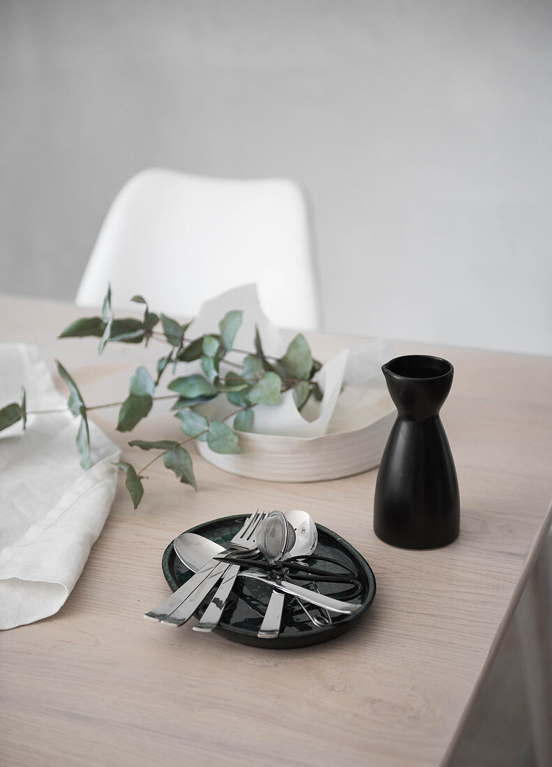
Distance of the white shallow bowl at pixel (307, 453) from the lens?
53.8 in
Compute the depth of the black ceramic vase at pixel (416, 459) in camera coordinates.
47.7 in
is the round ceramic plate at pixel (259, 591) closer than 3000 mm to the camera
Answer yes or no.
yes
